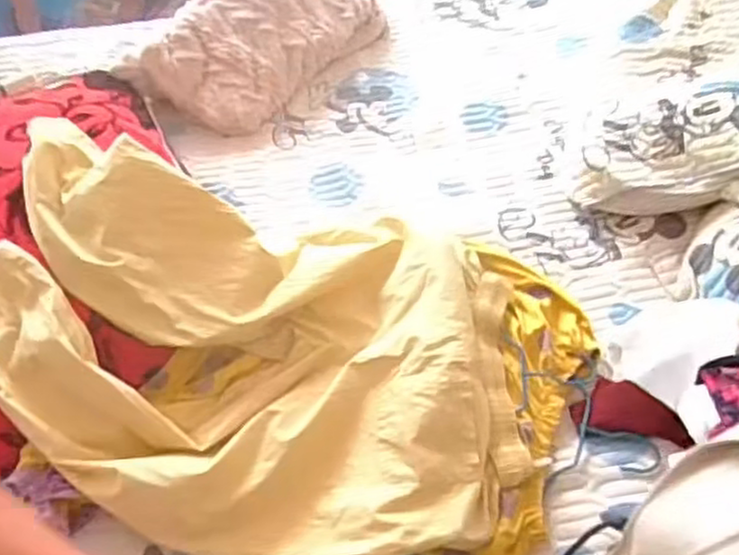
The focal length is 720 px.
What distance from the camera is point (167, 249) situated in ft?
2.946

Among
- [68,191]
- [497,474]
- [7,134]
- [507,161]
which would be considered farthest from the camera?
[507,161]

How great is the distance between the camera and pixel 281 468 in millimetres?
814

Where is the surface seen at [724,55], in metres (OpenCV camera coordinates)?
(0.563, -0.352, 1.136)

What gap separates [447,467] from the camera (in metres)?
0.781

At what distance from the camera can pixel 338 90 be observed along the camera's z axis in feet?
4.164

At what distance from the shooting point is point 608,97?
106.4 cm

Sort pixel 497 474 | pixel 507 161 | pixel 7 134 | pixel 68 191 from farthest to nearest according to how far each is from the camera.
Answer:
pixel 507 161
pixel 7 134
pixel 68 191
pixel 497 474

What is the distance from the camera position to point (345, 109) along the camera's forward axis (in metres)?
1.243

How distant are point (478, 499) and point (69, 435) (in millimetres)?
456

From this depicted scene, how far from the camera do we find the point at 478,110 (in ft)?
3.995

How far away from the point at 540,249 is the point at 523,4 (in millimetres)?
601

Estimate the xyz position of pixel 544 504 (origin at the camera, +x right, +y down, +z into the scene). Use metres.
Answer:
(0.198, 0.256, 0.803)

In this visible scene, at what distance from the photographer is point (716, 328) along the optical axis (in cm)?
88.0

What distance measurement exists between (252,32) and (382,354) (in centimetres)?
68.2

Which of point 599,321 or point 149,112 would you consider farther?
point 149,112

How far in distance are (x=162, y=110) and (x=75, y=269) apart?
1.469 feet

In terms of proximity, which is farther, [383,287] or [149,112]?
[149,112]

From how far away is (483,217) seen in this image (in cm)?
106.9

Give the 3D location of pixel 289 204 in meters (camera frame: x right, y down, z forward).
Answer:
(-0.125, -0.114, 1.125)

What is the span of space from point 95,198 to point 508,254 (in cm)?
56.1

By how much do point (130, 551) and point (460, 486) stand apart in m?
0.381
